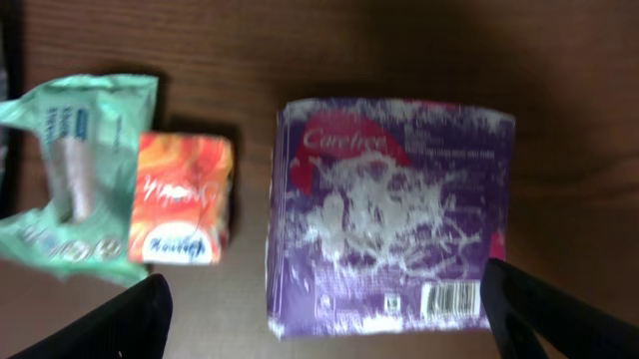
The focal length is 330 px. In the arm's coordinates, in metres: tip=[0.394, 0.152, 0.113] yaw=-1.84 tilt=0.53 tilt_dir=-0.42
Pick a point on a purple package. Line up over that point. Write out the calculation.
Purple package: pixel (391, 166)
Where the gripper would land: (305, 261)
Gap right in the picture ≈ 0.041 m
Gap up in the picture ≈ 0.047 m
Picture right, in the arm's axes = (cos(yaw), sin(yaw)) = (cos(-1.84), sin(-1.84)) = (-0.266, -0.964)
Picture up, in the arm's axes = (-sin(yaw), cos(yaw)) = (0.964, -0.266)
Move = gap right × picture right + gap up × picture up = 0.041 × (-0.266, -0.964) + 0.047 × (0.964, -0.266) = (0.034, -0.052) m
New position = tip + move = (0.394, 0.152) + (0.034, -0.052) = (0.428, 0.100) m
Distance to move = √(0.034² + (-0.052)²) = 0.062 m
Lined up to begin with (within 0.02 m)? 0.062 ≥ 0.02, so no
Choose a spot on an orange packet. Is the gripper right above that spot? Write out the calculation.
Orange packet: pixel (178, 232)
Where the gripper would land: (305, 261)
Gap right in the picture ≈ -0.069 m
Gap up in the picture ≈ 0.012 m
Picture right, in the arm's axes = (cos(yaw), sin(yaw)) = (cos(-1.84), sin(-1.84)) = (-0.266, -0.964)
Picture up, in the arm's axes = (-sin(yaw), cos(yaw)) = (0.964, -0.266)
Move = gap right × picture right + gap up × picture up = -0.069 × (-0.266, -0.964) + 0.012 × (0.964, -0.266) = (0.030, 0.063) m
New position = tip + move = (0.394, 0.152) + (0.030, 0.063) = (0.424, 0.215) m
Distance to move = √(0.030² + 0.063²) = 0.070 m
Lined up (within 0.02 m)? 0.070 ≥ 0.02, so no
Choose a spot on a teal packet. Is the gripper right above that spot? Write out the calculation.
Teal packet: pixel (85, 113)
Where the gripper would land: (305, 261)
Gap right in the picture ≈ -0.117 m
Gap up in the picture ≈ 0.076 m
Picture right, in the arm's axes = (cos(yaw), sin(yaw)) = (cos(-1.84), sin(-1.84)) = (-0.266, -0.964)
Picture up, in the arm's axes = (-sin(yaw), cos(yaw)) = (0.964, -0.266)
Move = gap right × picture right + gap up × picture up = -0.117 × (-0.266, -0.964) + 0.076 × (0.964, -0.266) = (0.104, 0.093) m
New position = tip + move = (0.394, 0.152) + (0.104, 0.093) = (0.498, 0.245) m
Distance to move = √(0.104² + 0.093²) = 0.140 m
Lined up (within 0.02 m)? 0.140 ≥ 0.02, so no
